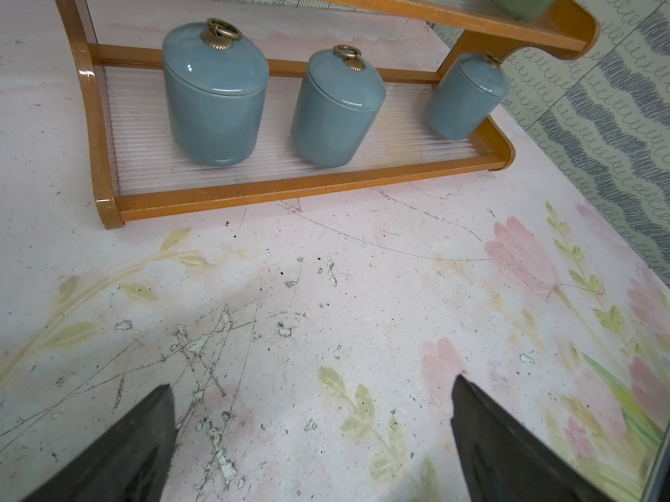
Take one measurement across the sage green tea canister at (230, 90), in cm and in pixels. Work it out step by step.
Actual span: about 7.2 cm
Edge pixels: (167, 97), (266, 87)
Apparent span = sqrt((266 - 167)^2 + (97 - 87)^2) = 100 px
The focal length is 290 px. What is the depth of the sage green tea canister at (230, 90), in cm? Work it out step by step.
Distance = focal length * actual span / apparent span = 290 * 7.2 / 100 = 20.9 cm
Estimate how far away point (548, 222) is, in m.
0.42
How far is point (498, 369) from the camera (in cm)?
27.6
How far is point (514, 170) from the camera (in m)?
0.46
